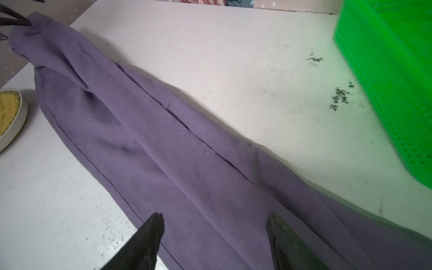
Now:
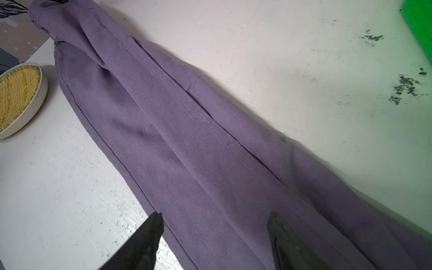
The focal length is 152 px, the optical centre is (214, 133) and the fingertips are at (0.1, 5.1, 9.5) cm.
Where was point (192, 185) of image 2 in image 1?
[174, 192]
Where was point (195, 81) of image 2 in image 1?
[174, 99]
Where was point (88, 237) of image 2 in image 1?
[73, 254]
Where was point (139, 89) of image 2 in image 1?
[122, 109]
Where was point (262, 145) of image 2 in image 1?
[232, 150]
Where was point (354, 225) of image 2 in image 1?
[307, 209]
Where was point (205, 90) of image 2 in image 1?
[183, 107]
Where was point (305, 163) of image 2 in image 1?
[268, 163]
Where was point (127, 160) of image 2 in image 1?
[112, 175]
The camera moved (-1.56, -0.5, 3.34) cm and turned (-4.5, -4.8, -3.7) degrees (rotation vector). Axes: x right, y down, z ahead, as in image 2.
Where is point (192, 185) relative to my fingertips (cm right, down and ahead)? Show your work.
In image 1: (174, 192)
Lens distortion: small
Corrected for the turn = (174, 192) rotated by (4.5, 4.8, 3.7) degrees = (185, 176)
Disparity in y = 176 - 185 = -9 px, too small to triangulate
Estimated depth ~ 20.4 cm
Right of the camera ~ -3.0 cm
Down from the camera ~ 6.6 cm
Offset = (right, down, depth) - fingertips = (-3.0, 6.6, 20.4) - (0.1, 5.1, 9.5) = (-3.1, 1.5, 10.9) cm
Is that point where the fingertips would close? no
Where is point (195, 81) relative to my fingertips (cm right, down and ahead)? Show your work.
In image 1: (174, 99)
Lens distortion: small
Corrected for the turn = (174, 99) rotated by (4.5, 4.8, 3.7) degrees = (189, 85)
Disparity in x = 189 - 195 = -6 px, too small to triangulate
Estimated depth ~ 23.4 cm
Right of the camera ~ -2.9 cm
Down from the camera ~ -7.5 cm
Offset = (right, down, depth) - fingertips = (-2.9, -7.5, 23.4) - (0.1, 5.1, 9.5) = (-3.0, -12.6, 13.9) cm
Is that point where the fingertips would close? no
